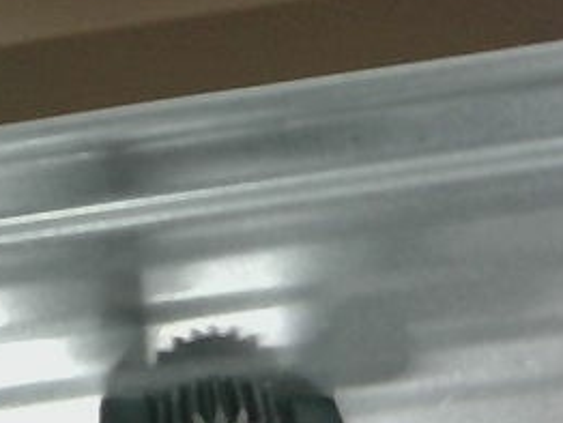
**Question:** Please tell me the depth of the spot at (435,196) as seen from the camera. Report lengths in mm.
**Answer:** 150 mm

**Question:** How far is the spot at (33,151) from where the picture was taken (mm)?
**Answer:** 141 mm

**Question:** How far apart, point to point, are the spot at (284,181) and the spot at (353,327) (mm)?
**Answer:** 26 mm

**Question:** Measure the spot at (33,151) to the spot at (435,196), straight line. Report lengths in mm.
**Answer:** 59 mm

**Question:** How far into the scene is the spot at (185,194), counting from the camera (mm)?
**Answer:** 147 mm

